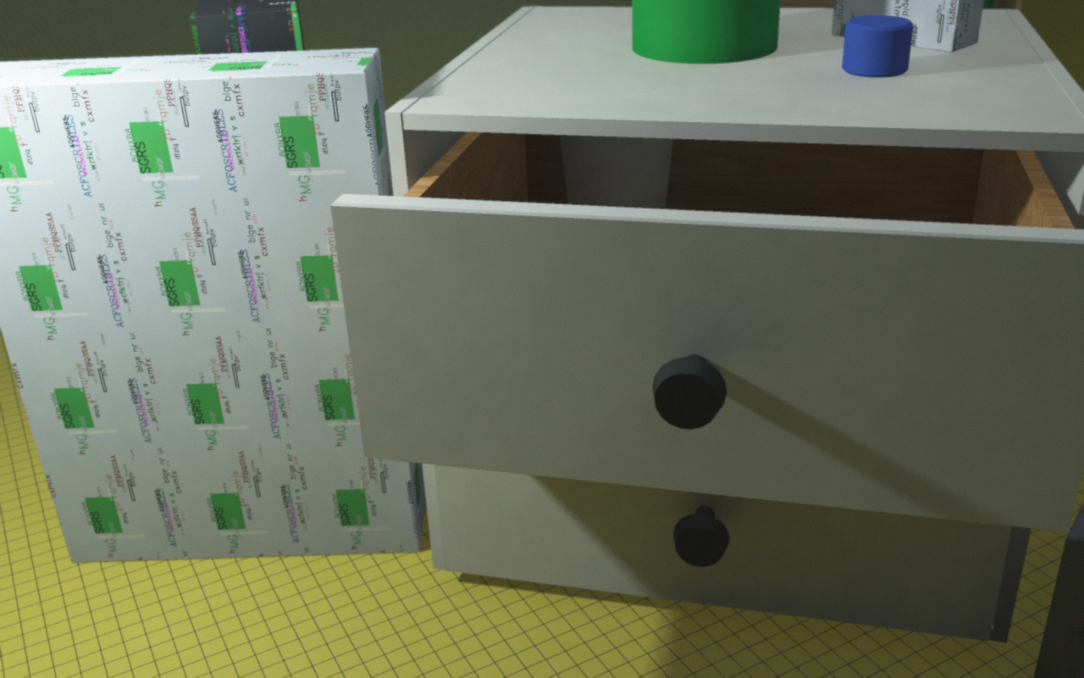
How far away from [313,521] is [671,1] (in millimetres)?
354

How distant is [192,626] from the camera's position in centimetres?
58.9

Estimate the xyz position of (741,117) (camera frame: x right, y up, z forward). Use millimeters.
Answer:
(88, 98, 473)

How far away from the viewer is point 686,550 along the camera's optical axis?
20.74 inches

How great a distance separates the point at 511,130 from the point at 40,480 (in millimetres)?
441

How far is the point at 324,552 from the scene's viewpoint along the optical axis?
0.638 m

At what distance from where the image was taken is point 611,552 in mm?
574

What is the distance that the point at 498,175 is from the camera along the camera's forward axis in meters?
0.618

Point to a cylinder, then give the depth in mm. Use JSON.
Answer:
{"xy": [877, 46], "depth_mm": 517}

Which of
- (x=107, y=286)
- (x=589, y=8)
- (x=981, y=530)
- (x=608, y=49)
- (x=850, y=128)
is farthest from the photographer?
(x=589, y=8)

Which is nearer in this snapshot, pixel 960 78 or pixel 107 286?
pixel 960 78

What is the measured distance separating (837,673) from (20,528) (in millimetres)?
498

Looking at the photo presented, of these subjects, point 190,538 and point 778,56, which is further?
point 190,538

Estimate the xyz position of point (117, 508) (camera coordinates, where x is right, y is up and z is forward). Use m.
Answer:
(-0.247, -0.099, 0.623)

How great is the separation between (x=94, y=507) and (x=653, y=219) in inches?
15.90

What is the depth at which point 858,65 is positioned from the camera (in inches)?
20.68

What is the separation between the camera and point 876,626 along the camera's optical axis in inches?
22.40

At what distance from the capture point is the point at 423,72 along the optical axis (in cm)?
171.8
